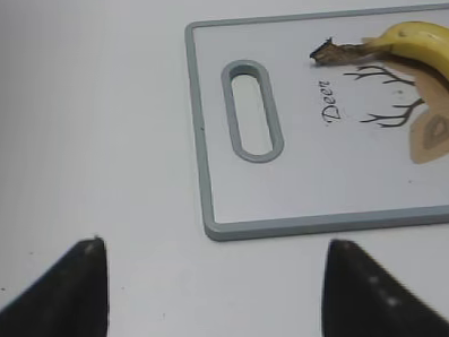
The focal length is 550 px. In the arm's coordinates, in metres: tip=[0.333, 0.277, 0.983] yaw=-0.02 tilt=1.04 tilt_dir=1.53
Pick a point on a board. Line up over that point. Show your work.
Board: pixel (214, 163)
Spot straight below the gripper: below the image
Error right in the image ≈ 0.012 m
Error up in the image ≈ 0.192 m
Image right, in the arm's axes = (cos(yaw), sin(yaw)) = (cos(-0.02), sin(-0.02)) = (1.000, -0.020)
Image up, in the arm's axes = (-sin(yaw), cos(yaw)) = (0.020, 1.000)
Move = error right · image right + error up · image up = 0.012 · (1.000, -0.020) + 0.192 · (0.020, 1.000) = (0.016, 0.192) m
Goal = tip + move = (0.333, 0.277) + (0.016, 0.192) = (0.349, 0.469) m
Length of the move = √(0.016² + 0.192²) = 0.193 m
Already lined up (within 0.02 m)? 0.193 ≥ 0.02, so no
